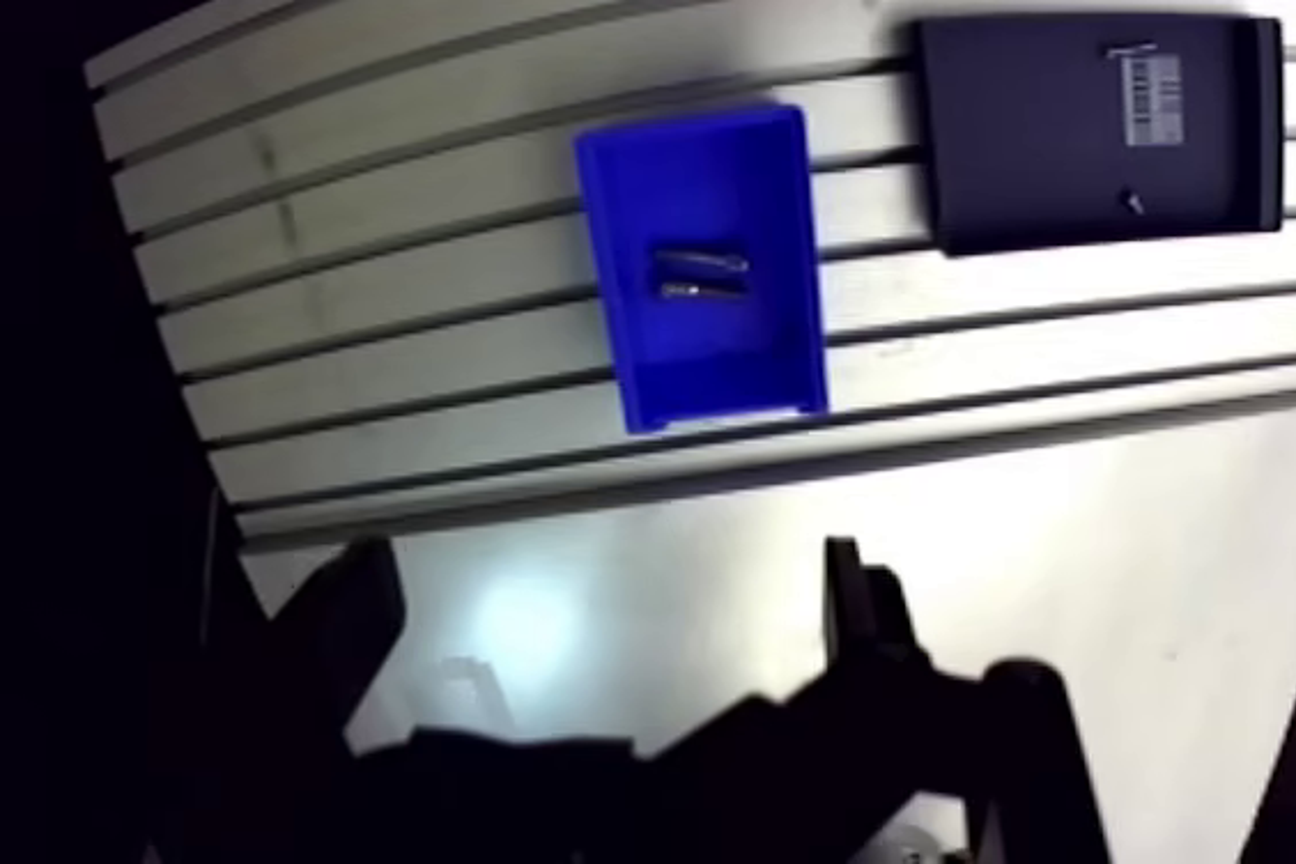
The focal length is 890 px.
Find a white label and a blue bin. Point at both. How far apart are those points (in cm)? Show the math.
White label: at (1150, 70), depth ≈ 41.4 cm
Blue bin: at (695, 180), depth ≈ 44.5 cm
Gap across the image ≈ 25.5 cm
Depth gap = 44.5 - 41.4 = 3.1 cm
Straight-line distance = sqrt(gap across the image^2 + depth gap^2) = sqrt(25.5^2 + 3.1^2) = 25.7 cm
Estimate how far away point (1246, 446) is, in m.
0.520
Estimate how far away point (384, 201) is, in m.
0.444
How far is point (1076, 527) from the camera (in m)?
0.544
